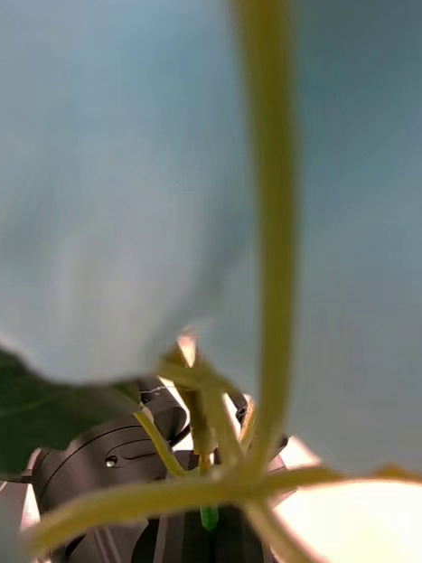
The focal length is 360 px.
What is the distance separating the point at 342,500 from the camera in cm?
34.9

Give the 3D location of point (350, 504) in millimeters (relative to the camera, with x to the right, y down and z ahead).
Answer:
(135, 218, 344)

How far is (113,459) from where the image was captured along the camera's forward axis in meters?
0.20

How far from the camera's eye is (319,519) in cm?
34.4

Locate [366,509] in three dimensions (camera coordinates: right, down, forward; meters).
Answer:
(0.147, 0.216, 0.335)

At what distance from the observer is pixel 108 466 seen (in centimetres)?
19.8

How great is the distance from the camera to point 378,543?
1.024ft

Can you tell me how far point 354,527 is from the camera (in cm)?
32.8

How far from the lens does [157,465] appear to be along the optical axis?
0.652ft

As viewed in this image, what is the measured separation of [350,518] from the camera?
1.100 feet

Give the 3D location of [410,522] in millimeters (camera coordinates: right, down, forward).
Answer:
(177, 215, 315)

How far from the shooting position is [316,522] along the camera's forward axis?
0.34 meters
